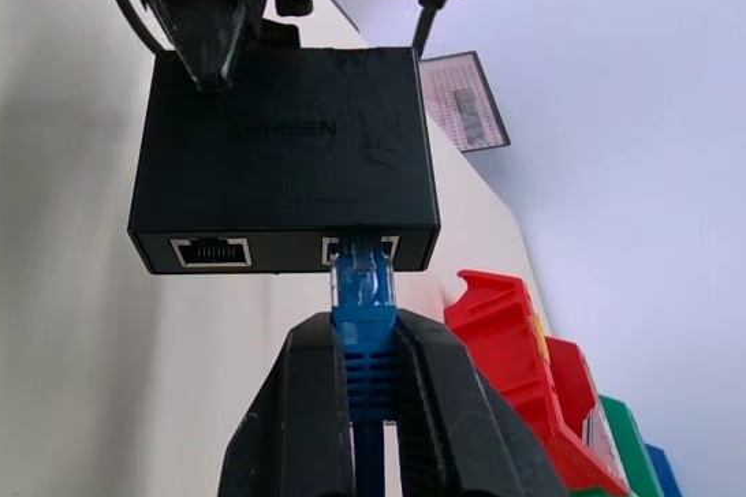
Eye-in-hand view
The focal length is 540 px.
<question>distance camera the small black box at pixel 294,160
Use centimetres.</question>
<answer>approx. 11.2 centimetres</answer>
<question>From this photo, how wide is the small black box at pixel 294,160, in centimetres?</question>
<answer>approx. 6.2 centimetres</answer>
